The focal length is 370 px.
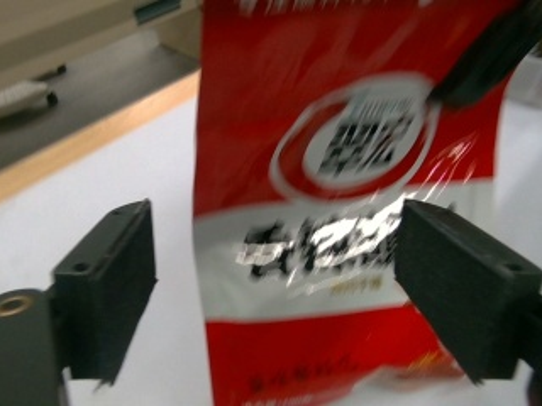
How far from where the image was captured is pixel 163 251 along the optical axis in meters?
0.302

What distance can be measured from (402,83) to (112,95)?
1.775 meters

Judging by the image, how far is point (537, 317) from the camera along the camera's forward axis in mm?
69

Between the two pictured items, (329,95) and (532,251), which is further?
(532,251)

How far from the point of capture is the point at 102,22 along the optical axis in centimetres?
127.9

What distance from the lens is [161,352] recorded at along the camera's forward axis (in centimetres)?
24.4

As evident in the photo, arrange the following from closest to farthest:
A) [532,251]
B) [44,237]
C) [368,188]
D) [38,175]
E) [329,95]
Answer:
1. [329,95]
2. [368,188]
3. [532,251]
4. [44,237]
5. [38,175]

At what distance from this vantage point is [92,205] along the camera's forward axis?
34.5 centimetres

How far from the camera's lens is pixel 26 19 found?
1.096m

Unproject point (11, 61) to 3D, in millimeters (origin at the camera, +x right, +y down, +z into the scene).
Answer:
(-850, -463, 1120)

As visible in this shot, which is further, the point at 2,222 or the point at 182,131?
the point at 182,131

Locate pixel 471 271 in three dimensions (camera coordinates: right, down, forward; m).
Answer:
(0.040, 0.014, 0.077)

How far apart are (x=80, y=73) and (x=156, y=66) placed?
42.0 cm

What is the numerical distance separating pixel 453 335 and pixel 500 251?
2.1 centimetres

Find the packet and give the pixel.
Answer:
[342,210]

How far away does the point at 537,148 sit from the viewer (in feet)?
1.187

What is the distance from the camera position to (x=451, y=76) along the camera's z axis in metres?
0.158
